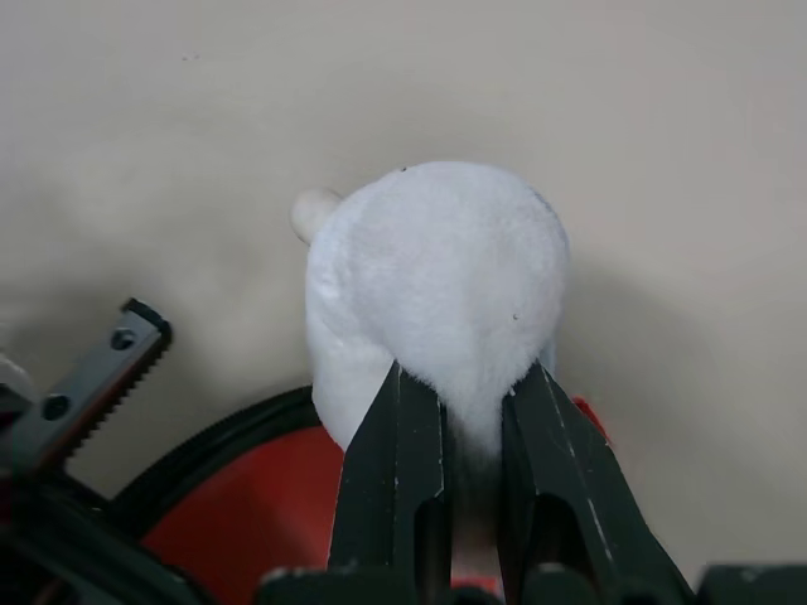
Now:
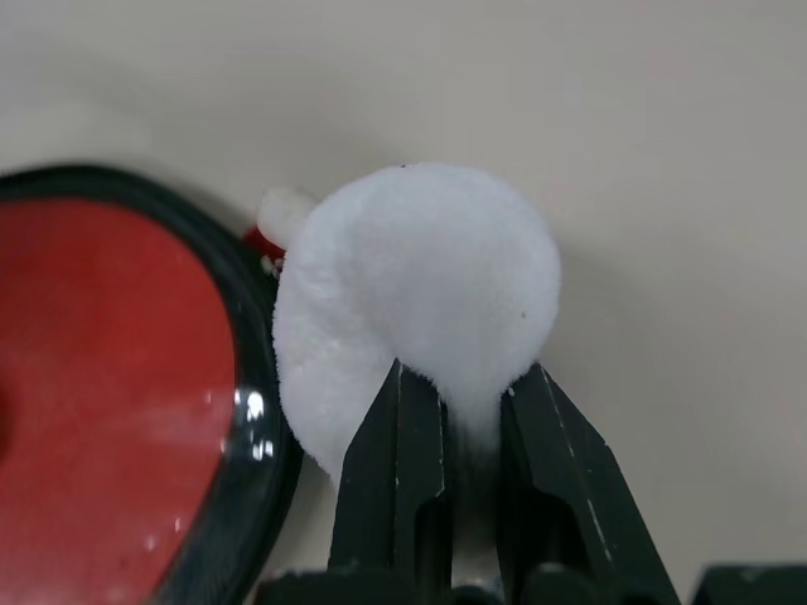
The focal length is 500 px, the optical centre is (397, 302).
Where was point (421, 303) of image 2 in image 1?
moved
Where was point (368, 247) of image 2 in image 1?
moved
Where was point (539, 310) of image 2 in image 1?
moved
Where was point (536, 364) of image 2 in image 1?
on the gripper
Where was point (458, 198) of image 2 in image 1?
moved
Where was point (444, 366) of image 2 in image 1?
moved
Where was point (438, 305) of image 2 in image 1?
moved
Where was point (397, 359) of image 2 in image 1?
moved
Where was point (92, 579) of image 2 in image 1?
out of view
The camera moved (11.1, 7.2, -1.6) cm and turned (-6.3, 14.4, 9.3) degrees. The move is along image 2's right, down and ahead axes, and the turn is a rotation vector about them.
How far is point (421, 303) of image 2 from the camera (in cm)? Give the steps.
Same point in image 1: it moved, so can't triangulate
Depth ≈ 7.5 cm
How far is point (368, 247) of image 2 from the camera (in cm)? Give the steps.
Same point in image 1: it moved, so can't triangulate
Depth ≈ 8.2 cm
